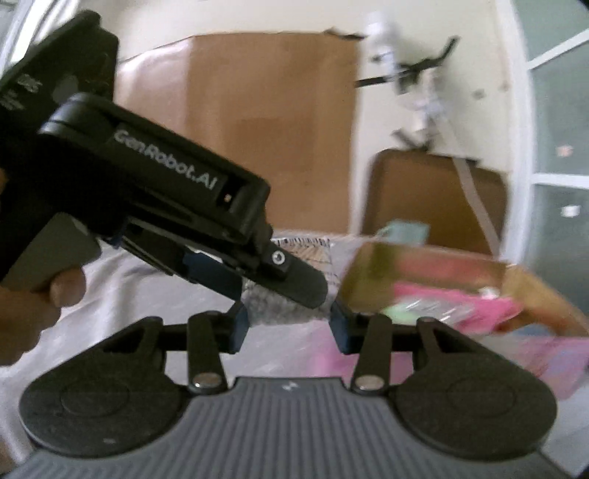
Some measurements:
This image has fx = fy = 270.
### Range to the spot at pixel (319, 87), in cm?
55.1 centimetres

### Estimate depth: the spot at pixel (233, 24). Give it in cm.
56.0 centimetres

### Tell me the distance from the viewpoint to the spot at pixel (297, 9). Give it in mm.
523 millimetres

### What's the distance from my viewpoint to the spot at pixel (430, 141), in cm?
53.5 centimetres

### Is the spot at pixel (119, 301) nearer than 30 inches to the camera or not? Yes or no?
Yes

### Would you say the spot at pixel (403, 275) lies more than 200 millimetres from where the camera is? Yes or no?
Yes

